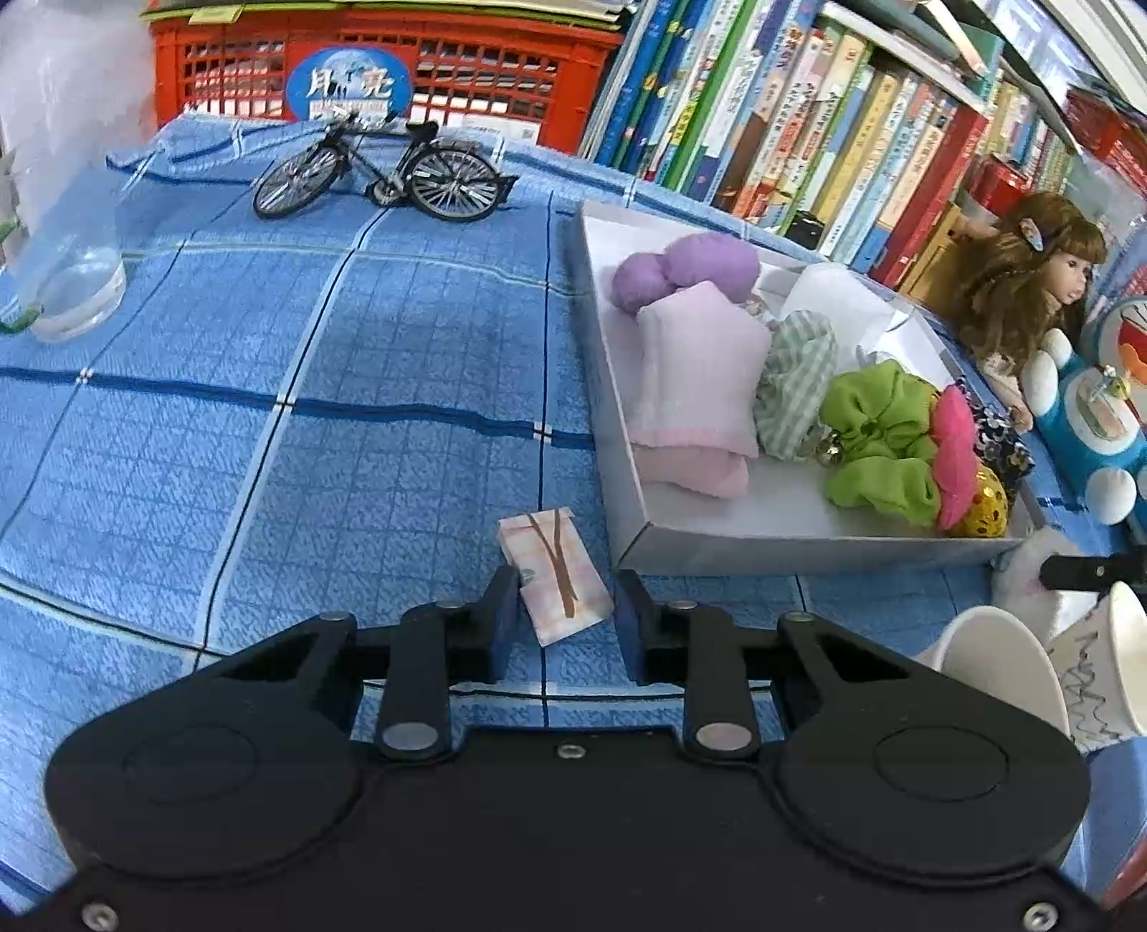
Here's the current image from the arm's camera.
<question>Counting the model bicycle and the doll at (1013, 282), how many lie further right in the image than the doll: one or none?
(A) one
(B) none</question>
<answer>B</answer>
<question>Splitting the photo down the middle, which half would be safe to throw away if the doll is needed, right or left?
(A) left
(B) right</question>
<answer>A</answer>
